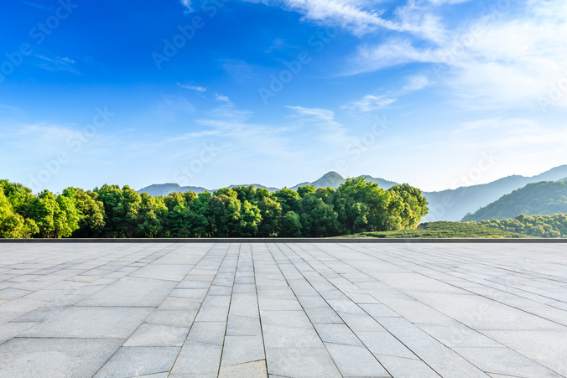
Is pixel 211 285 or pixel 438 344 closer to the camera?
pixel 438 344

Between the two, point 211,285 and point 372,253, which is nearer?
point 211,285

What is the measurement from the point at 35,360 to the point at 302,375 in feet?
8.98

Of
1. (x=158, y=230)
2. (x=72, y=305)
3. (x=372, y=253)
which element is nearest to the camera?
(x=72, y=305)

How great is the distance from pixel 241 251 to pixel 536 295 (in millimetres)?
9731

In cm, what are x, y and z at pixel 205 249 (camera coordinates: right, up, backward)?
(-340, -261, -1469)

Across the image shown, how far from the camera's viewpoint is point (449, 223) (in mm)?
76022

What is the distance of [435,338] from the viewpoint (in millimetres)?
4653

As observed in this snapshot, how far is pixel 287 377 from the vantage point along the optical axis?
3.33m

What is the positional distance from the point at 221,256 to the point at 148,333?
795cm

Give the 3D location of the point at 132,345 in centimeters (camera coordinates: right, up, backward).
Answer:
(-177, -184, -393)

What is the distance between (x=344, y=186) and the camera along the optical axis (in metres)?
68.8

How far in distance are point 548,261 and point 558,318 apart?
852 centimetres

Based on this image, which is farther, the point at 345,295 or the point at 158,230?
the point at 158,230

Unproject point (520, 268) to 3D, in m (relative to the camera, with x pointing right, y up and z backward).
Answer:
(6.69, -2.29, -10.75)

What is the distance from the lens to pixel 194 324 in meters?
4.72

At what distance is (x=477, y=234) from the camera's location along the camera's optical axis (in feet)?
182

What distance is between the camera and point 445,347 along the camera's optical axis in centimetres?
435

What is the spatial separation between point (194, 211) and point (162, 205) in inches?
229

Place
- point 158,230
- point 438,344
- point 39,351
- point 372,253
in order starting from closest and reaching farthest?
point 39,351 < point 438,344 < point 372,253 < point 158,230

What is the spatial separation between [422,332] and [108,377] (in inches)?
152

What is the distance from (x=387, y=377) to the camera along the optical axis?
11.4 ft

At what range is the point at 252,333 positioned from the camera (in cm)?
448
